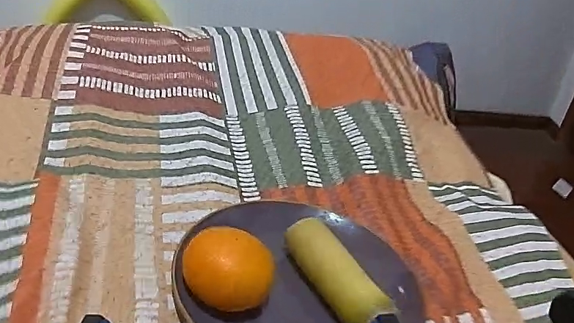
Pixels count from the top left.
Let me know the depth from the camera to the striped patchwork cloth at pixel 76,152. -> 424 millimetres
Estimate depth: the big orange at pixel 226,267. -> 289 millimetres
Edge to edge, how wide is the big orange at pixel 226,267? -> 62 millimetres
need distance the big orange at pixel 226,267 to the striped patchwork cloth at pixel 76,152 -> 225 millimetres
